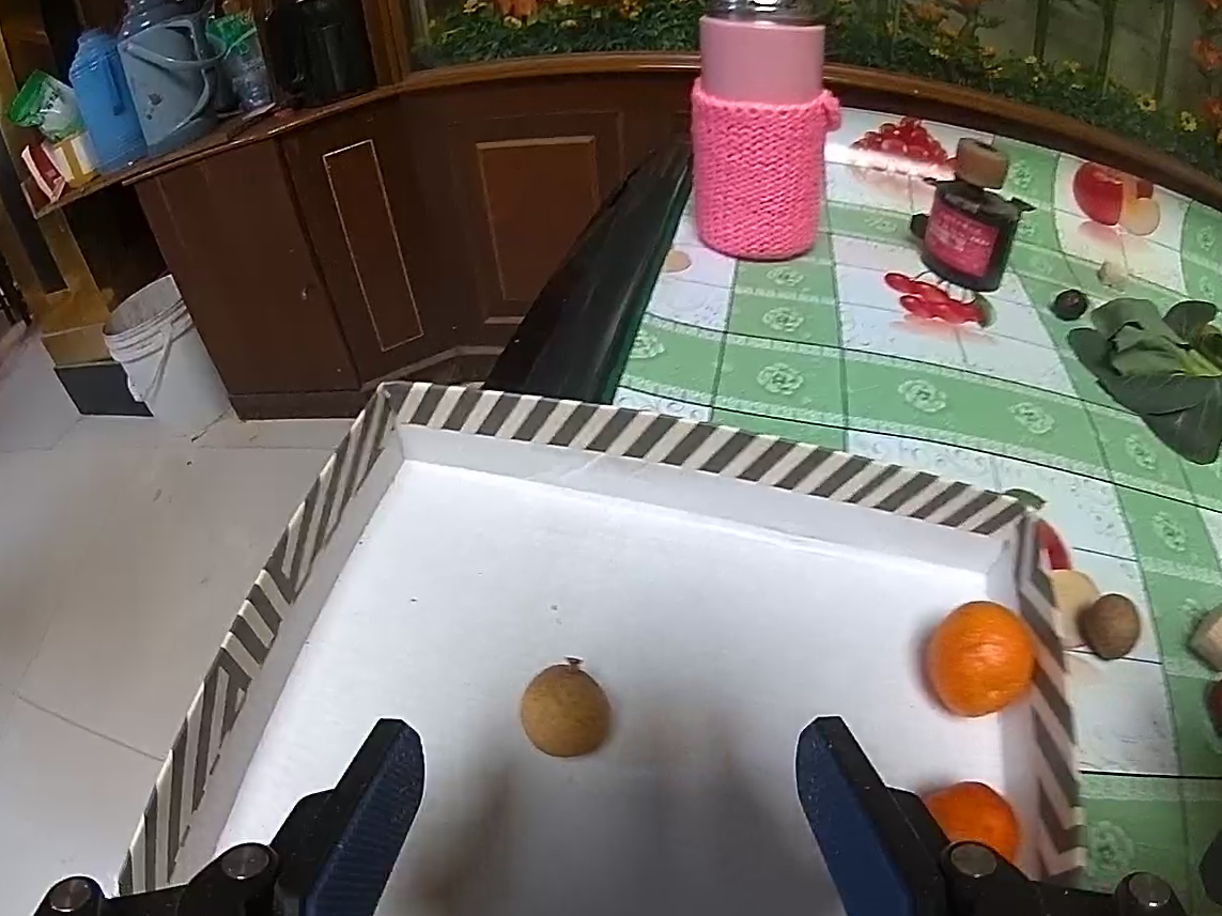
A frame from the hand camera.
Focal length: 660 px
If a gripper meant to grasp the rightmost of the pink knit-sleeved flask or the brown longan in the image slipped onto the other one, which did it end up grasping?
The brown longan.
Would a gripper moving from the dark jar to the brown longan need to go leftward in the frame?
Yes.
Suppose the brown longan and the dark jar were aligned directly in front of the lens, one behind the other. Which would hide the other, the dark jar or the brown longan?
The brown longan.
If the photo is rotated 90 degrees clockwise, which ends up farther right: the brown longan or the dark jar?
The dark jar.
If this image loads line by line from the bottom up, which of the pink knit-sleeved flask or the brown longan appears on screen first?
The brown longan.
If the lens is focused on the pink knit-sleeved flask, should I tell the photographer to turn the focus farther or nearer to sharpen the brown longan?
Nearer.
